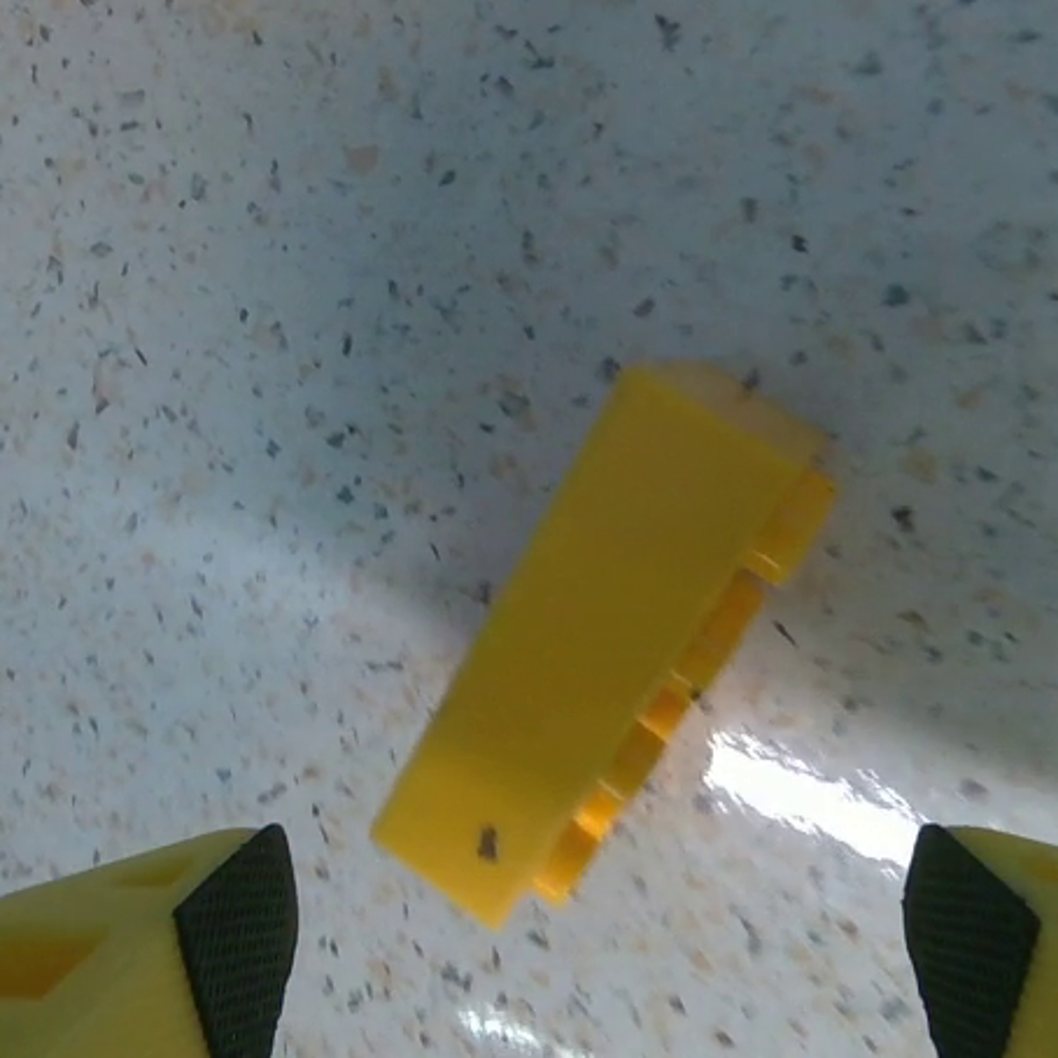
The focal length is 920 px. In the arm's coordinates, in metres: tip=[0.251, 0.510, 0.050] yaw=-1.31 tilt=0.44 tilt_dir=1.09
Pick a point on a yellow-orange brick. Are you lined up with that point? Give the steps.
Yellow-orange brick: at (621, 644)
Going straight down, the gripper lands at: (623, 837)
Error right in the picture ≈ 0.001 m
Error up in the picture ≈ 0.024 m
Picture right, in the arm's axes = (cos(yaw), sin(yaw)) = (cos(-1.31), sin(-1.31)) = (0.258, -0.966)
Picture up, in the arm's axes = (-sin(yaw), cos(yaw)) = (0.966, 0.258)
Move = error right × picture right + error up × picture up = 0.001 × (0.258, -0.966) + 0.024 × (0.966, 0.258) = (0.023, 0.005) m
Goal = tip + move = (0.251, 0.510) + (0.023, 0.005) = (0.274, 0.515) m
Length of the move = √(0.023² + 0.005²) = 0.024 m
Lined up (within 0.02 m)? 0.024 ≥ 0.02, so no
